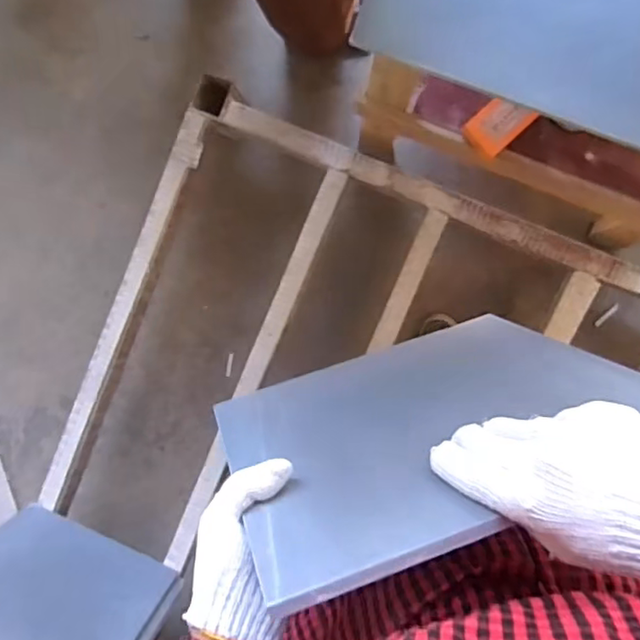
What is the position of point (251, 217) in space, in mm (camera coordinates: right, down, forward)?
(-135, -200, 1212)

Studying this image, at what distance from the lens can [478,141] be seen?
0.857 metres

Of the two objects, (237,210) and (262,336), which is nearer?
(262,336)

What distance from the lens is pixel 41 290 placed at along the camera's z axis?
1220 mm

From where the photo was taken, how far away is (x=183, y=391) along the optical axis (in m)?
1.224

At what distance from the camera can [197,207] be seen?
118.3 cm

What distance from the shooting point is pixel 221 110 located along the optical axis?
105.0cm

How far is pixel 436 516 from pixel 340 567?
6.2cm

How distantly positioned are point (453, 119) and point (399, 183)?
0.170 meters

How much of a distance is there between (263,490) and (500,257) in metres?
0.910

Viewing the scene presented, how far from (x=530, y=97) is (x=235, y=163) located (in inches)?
27.44

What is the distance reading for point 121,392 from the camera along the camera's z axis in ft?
3.912

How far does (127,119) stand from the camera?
125.6 cm

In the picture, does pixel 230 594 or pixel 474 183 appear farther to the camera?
pixel 474 183

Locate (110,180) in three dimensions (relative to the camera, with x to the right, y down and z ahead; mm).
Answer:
(-404, -267, 1191)

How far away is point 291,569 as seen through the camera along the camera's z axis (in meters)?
0.329

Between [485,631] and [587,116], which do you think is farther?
[587,116]

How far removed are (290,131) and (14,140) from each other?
0.642 m

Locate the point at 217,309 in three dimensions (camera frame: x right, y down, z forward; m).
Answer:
(-0.206, -0.019, 1.229)

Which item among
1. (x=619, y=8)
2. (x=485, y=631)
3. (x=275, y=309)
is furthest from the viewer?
(x=275, y=309)

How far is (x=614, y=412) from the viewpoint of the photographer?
1.102ft

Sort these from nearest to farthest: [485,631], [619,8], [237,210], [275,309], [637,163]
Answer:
1. [485,631]
2. [619,8]
3. [637,163]
4. [275,309]
5. [237,210]

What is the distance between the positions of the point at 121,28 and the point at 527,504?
123.7 cm
